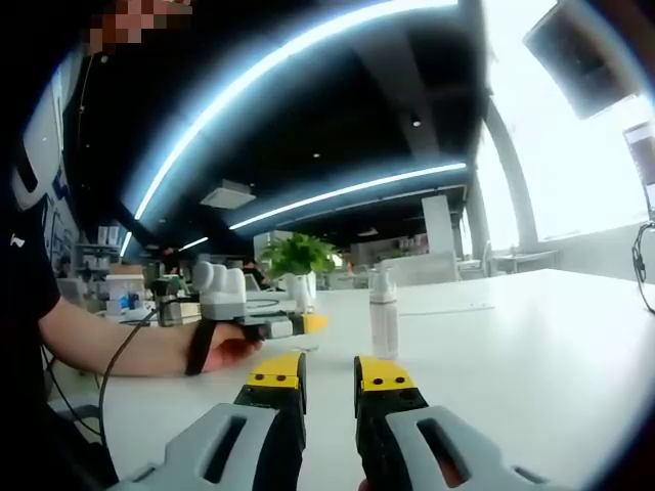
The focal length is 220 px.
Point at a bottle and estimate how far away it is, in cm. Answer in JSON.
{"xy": [383, 299], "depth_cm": 24.9}
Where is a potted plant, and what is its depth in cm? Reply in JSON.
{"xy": [301, 256], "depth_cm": 93.4}
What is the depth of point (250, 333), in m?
0.249
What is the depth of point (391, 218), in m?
5.116
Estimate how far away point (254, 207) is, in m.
4.259
